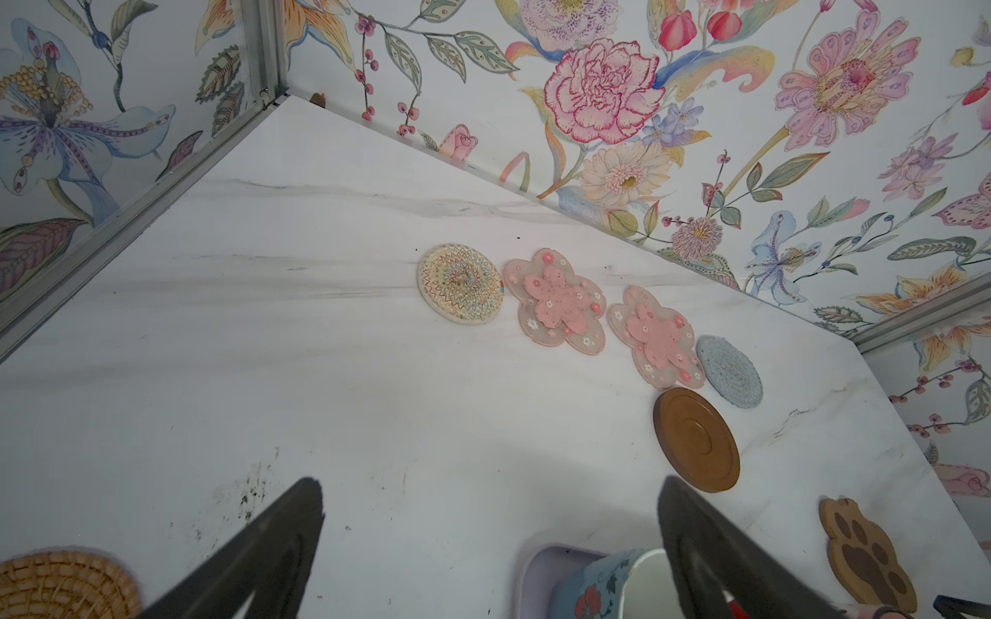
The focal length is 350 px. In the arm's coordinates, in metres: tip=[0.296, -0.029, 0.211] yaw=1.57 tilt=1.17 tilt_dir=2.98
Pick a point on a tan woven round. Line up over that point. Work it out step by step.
Tan woven round: pixel (88, 594)
Going straight down, the gripper lands at: (385, 561)
Gap right in the image ≈ -0.153 m
Gap up in the image ≈ -0.016 m
Image right, in the arm's axes = (cos(yaw), sin(yaw)) = (cos(1.57), sin(1.57)) = (0.001, 1.000)
Image up, in the arm's axes = (-sin(yaw), cos(yaw)) = (-1.000, 0.001)
Move = gap right * image right + gap up * image up = -0.153 * (0.001, 1.000) + (-0.016) * (-1.000, 0.001) = (0.016, -0.153) m
Goal = tip + move = (0.296, -0.029) + (0.016, -0.153) = (0.312, -0.182) m
Distance to move = sqrt(0.016^2 + (-0.153)^2) = 0.154 m
Lined up before moving (within 0.02 m)? 0.154 >= 0.02, so no
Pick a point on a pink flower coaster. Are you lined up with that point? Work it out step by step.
Pink flower coaster: pixel (562, 304)
Going straight down, the gripper lands at: (385, 561)
Gap right in the image ≈ 0.178 m
Gap up in the image ≈ 0.258 m
Image right, in the arm's axes = (cos(yaw), sin(yaw)) = (cos(1.57), sin(1.57)) = (0.001, 1.000)
Image up, in the arm's axes = (-sin(yaw), cos(yaw)) = (-1.000, 0.001)
Move = gap right * image right + gap up * image up = 0.178 * (0.001, 1.000) + 0.258 * (-1.000, 0.001) = (-0.258, 0.178) m
Goal = tip + move = (0.296, -0.029) + (-0.258, 0.178) = (0.038, 0.149) m
Distance to move = sqrt((-0.258)^2 + 0.178^2) = 0.313 m
Lined up (within 0.02 m)? 0.313 >= 0.02, so no
